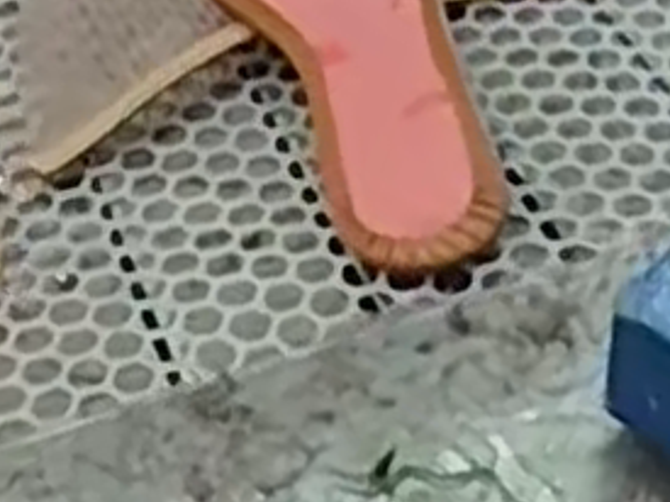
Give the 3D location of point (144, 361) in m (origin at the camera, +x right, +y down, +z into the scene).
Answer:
(-0.057, 0.033, 0.499)

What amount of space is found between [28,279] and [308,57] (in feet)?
0.408

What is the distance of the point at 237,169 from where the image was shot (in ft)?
1.864

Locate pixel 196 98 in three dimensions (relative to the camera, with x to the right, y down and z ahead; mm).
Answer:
(-49, -53, 590)

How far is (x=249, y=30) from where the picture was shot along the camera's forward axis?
1.964ft

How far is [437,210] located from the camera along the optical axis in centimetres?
52.6

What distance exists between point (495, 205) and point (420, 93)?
0.052 metres

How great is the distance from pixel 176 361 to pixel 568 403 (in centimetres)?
12.0

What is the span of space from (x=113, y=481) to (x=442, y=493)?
8.8 cm

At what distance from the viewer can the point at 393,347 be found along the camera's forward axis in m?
0.466

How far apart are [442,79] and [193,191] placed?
9.1 centimetres

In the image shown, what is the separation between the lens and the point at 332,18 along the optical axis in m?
0.584

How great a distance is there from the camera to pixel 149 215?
1.812 ft

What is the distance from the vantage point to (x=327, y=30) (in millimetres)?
582

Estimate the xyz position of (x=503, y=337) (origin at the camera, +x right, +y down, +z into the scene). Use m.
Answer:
(0.047, 0.024, 0.467)

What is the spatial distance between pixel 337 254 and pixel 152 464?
11.3cm

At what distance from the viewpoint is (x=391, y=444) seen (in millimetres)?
450

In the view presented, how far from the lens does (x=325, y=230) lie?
541 mm
